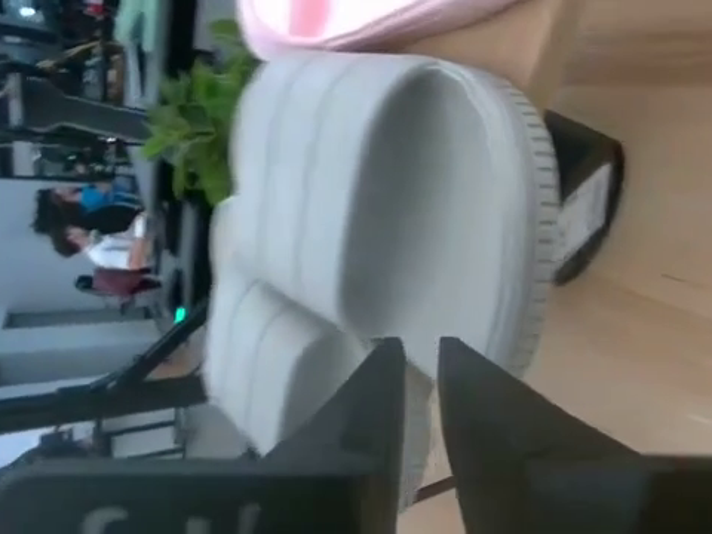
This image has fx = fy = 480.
The z-distance from the camera to the spot at pixel x=294, y=169 is 17.4cm.
The camera sees the spot at pixel x=330, y=356 at a depth of 20.4cm.
The spot at pixel x=482, y=64 sits 17.2cm from the camera.
Checking the spot at pixel x=196, y=212 against the spot at pixel x=600, y=25, the farther from the camera turns out to be the spot at pixel x=196, y=212.
The depth of the spot at pixel x=193, y=214 is 103.6cm.
The distance of the spot at pixel x=330, y=356 from the spot at pixel x=196, y=212 is about 90.2cm.
Seen from the camera, the spot at pixel x=159, y=267 lies at a depth of 136.7cm.
Measured point to point, the spot at pixel x=294, y=169 and the spot at pixel x=482, y=64 are 7.8cm apart.
